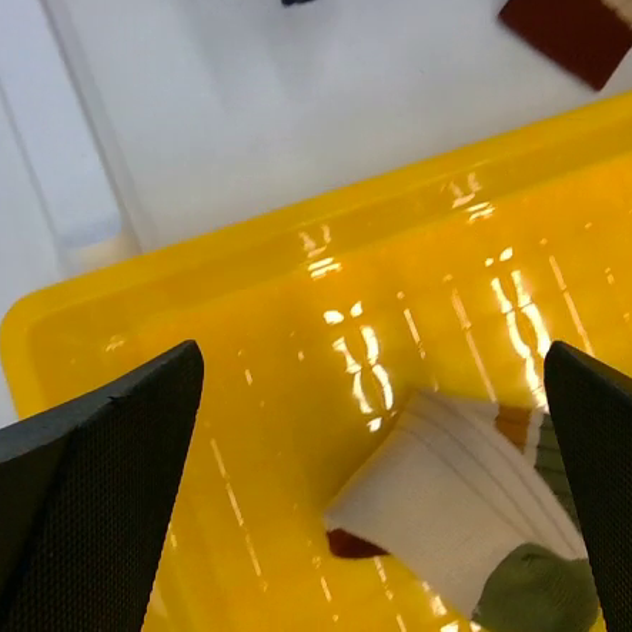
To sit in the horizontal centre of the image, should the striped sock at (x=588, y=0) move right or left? left
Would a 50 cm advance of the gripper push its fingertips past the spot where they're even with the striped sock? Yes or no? Yes
